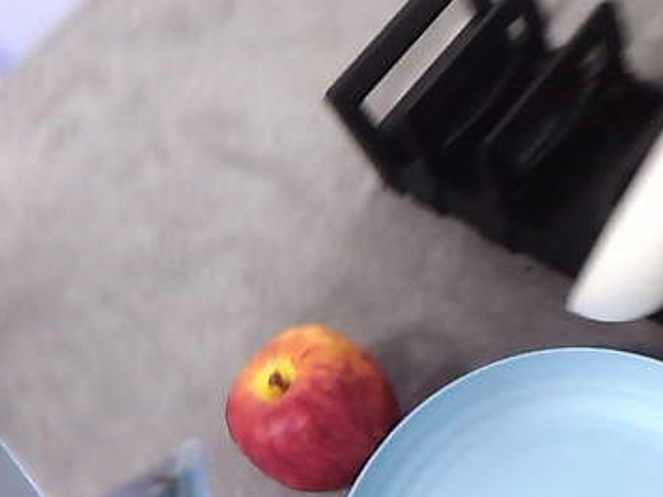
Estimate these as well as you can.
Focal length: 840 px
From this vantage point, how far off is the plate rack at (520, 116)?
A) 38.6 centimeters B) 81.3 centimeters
A
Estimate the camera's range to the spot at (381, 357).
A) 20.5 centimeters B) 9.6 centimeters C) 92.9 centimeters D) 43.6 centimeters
D
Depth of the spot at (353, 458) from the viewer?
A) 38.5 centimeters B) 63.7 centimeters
A
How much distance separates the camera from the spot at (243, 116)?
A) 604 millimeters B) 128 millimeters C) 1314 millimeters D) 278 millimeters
A
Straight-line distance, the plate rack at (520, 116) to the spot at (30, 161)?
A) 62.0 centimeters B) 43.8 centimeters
B
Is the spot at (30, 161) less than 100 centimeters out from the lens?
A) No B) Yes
B
